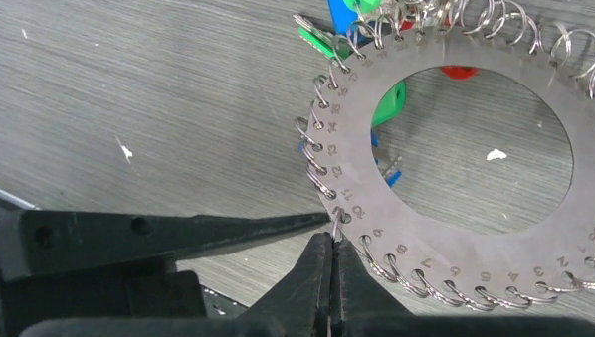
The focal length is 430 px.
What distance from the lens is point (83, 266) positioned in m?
0.153

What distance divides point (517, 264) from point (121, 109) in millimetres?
300

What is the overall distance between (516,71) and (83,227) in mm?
196

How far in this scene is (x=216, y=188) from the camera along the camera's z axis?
0.331 m

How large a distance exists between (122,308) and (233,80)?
0.546 feet

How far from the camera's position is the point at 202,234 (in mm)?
179

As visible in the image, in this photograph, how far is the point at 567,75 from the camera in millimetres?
190

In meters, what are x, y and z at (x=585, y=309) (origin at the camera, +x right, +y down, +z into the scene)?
(0.170, 0.083, 0.232)

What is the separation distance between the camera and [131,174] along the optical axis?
368mm

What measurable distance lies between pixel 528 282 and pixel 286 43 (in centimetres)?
18.8

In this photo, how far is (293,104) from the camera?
0.910ft

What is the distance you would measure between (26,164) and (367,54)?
37.3 cm

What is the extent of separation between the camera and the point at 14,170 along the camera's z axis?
44.0cm

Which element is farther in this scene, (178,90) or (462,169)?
(178,90)

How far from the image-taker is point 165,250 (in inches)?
6.77

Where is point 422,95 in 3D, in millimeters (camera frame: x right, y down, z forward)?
(70, -41, 238)

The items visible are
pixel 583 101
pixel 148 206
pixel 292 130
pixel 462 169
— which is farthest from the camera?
pixel 148 206

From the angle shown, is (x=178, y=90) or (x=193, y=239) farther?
(x=178, y=90)

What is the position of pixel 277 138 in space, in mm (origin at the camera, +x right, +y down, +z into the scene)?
(-13, -19, 291)

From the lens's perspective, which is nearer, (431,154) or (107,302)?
(107,302)

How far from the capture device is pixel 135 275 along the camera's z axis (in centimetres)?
17.8

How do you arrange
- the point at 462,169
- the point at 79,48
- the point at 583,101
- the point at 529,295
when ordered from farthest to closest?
the point at 79,48
the point at 462,169
the point at 583,101
the point at 529,295

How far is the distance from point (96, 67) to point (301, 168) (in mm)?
180
